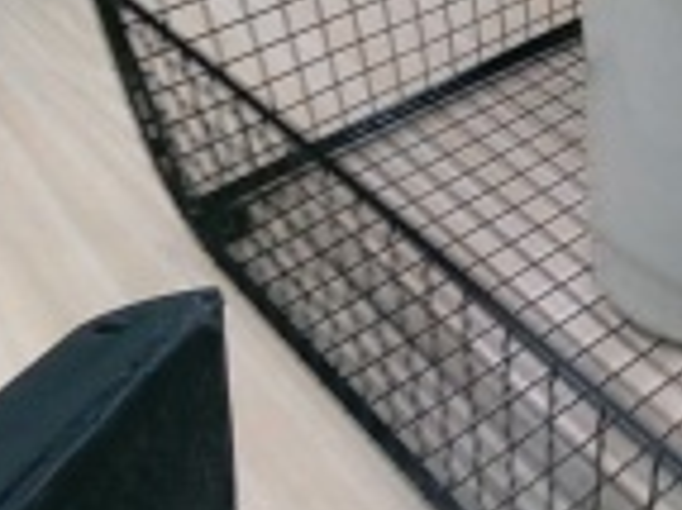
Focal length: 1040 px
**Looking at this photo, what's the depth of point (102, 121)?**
I'd estimate 0.448 m.

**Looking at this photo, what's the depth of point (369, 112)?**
I'd estimate 0.427 m.

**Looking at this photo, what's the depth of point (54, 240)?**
I'd estimate 0.397 m.

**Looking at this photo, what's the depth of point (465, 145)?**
I'd estimate 0.399 m.

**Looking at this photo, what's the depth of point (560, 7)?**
I'd estimate 0.462 m.

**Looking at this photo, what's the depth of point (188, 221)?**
I'd estimate 0.378 m.

